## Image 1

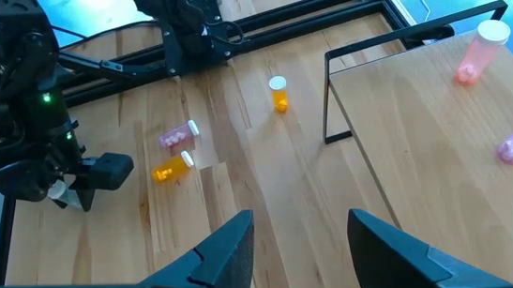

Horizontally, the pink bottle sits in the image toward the right.
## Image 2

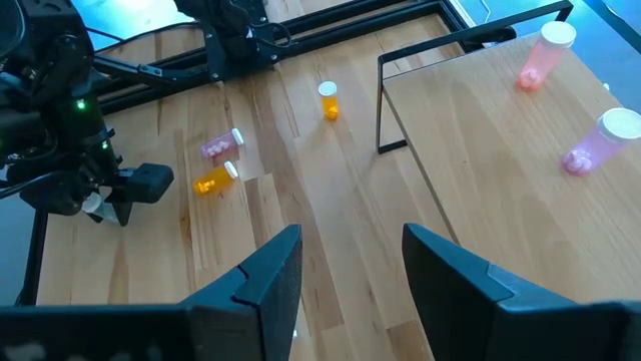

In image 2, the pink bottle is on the right.
